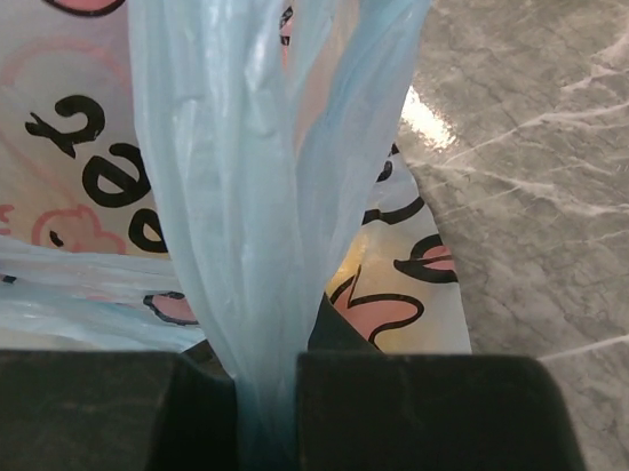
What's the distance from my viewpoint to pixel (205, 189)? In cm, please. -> 8.0 cm
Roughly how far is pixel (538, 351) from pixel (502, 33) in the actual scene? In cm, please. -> 15.2 cm
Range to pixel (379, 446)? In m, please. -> 0.030 m
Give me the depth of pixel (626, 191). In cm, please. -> 19.9 cm
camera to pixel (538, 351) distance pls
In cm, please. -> 21.3 cm
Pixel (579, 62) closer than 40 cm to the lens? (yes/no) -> yes
